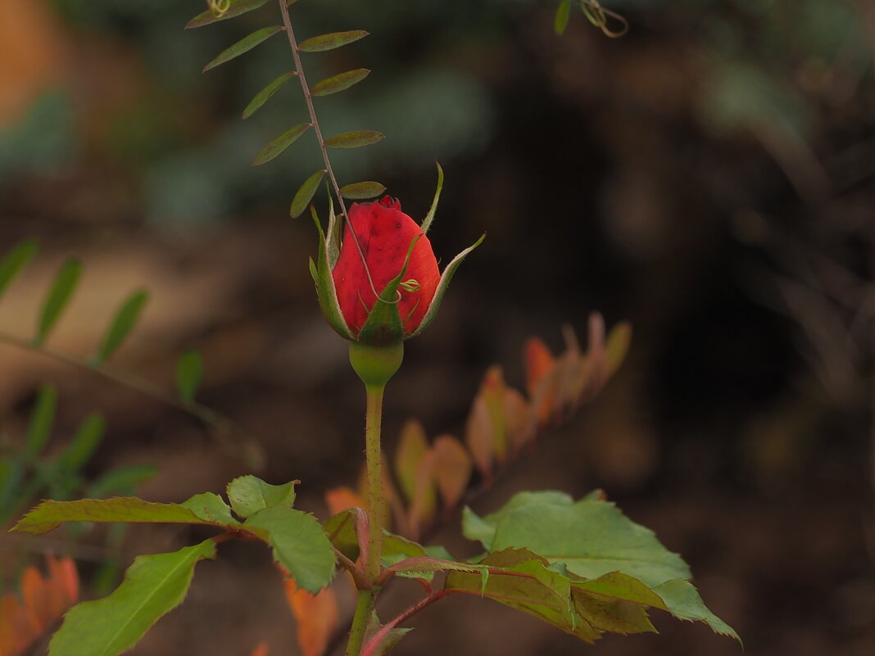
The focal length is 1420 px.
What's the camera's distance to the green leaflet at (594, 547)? ~294 mm
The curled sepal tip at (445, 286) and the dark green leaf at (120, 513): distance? ~73 mm
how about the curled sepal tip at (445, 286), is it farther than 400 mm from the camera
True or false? False
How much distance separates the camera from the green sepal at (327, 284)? ~264 mm
